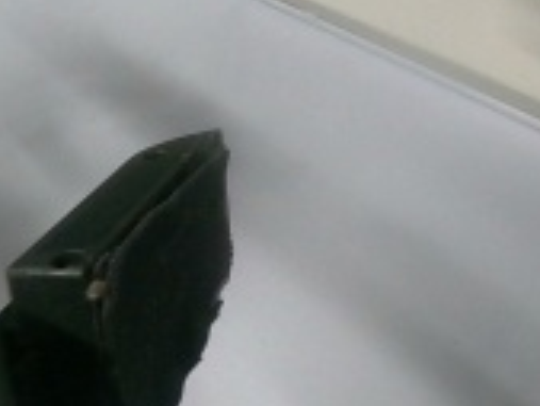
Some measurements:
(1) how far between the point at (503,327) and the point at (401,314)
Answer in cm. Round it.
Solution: About 3 cm
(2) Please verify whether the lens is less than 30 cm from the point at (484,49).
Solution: Yep
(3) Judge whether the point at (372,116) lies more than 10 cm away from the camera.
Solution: Yep
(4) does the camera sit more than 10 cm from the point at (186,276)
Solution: Nope
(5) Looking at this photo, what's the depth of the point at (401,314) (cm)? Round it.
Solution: About 19 cm
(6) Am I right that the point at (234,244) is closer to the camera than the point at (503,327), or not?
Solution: Nope
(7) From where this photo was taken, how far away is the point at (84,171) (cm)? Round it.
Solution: About 29 cm
